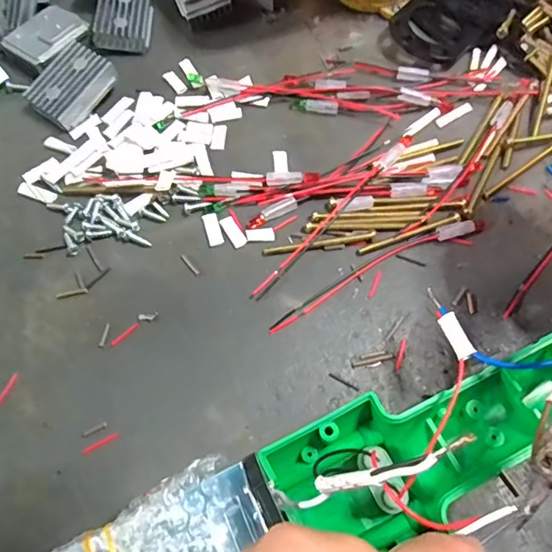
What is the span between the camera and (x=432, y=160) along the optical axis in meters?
0.27

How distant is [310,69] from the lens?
30.4cm

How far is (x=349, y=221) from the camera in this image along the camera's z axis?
0.25 metres

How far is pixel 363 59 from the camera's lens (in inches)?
12.12

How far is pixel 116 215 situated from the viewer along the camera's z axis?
25.4 centimetres

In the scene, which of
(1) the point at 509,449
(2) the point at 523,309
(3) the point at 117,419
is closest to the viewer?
(1) the point at 509,449

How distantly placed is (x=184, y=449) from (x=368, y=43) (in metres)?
0.26

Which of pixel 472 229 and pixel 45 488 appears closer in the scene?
pixel 45 488

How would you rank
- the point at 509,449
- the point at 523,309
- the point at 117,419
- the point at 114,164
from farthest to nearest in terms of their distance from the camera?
the point at 114,164 > the point at 523,309 > the point at 117,419 > the point at 509,449

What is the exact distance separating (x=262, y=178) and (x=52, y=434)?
15.8 cm

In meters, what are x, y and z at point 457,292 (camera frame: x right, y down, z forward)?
(0.088, 0.008, 0.238)

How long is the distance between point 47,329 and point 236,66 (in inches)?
7.54

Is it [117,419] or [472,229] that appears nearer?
[117,419]

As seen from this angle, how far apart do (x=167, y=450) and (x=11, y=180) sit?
0.548ft

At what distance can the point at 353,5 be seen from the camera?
1.049ft

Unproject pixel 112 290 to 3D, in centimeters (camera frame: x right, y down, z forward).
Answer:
(-8.0, 0.7, 23.9)

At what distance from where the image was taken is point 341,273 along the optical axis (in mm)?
243

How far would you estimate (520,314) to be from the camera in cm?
23.2

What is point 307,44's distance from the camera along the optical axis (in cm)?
31.5

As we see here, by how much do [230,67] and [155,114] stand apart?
0.06 metres

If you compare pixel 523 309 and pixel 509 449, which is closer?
pixel 509 449

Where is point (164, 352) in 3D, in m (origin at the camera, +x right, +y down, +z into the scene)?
(-0.051, 0.035, 0.226)

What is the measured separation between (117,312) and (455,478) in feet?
0.53
